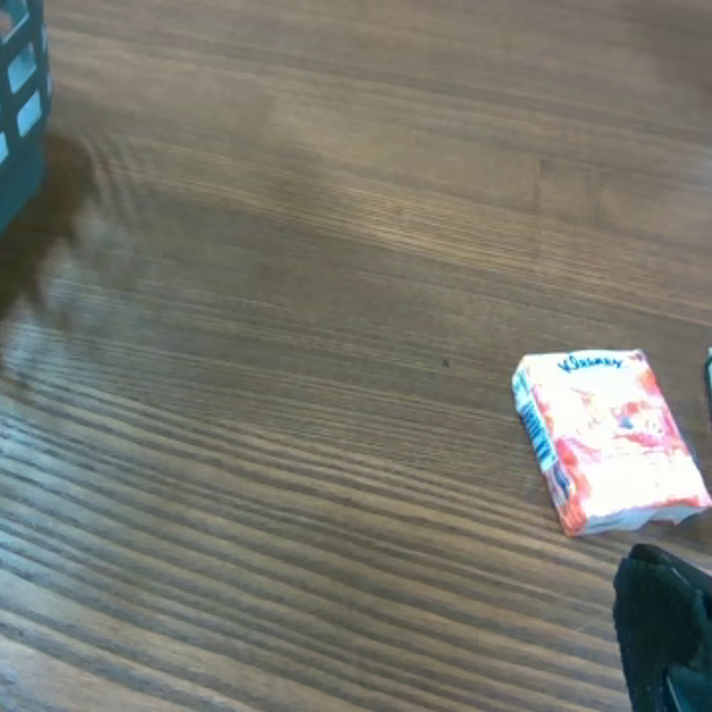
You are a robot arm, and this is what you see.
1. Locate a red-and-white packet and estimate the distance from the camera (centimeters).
<608, 440>, 25cm
